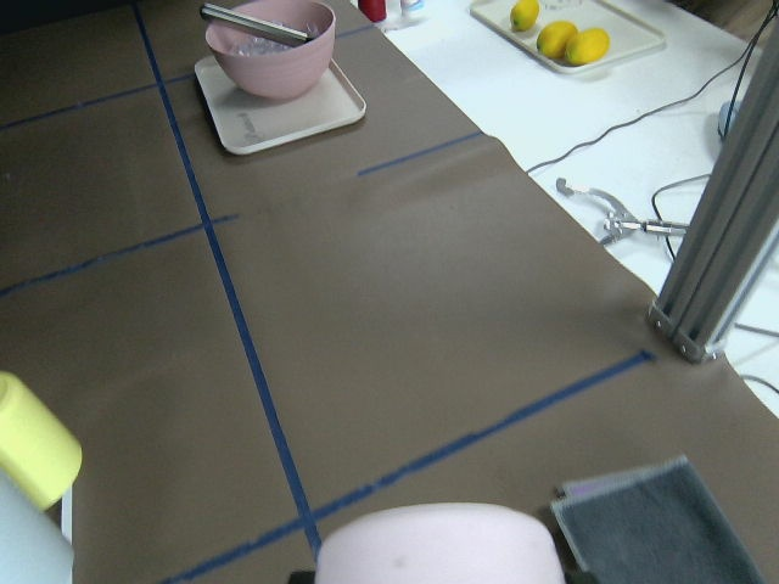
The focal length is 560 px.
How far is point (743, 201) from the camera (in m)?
0.417
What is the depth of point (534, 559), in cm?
12.2
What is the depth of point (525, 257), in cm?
63.2
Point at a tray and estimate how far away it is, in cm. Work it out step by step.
Pixel: (634, 39)
Edge pixels: (504, 37), (663, 37)
Size in the image = 663 - 504 = 159 px
Physical size ≈ 31.9 cm
Depth = focal length * physical size / size in the image = 560 * 31.9 / 159 = 112.4 cm
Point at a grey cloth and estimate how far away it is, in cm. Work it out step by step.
Pixel: (642, 526)
Edge pixels: (558, 520), (727, 520)
Size in the image = 727 - 558 = 169 px
Physical size ≈ 12.4 cm
Depth = focal length * physical size / size in the image = 560 * 12.4 / 169 = 41.1 cm
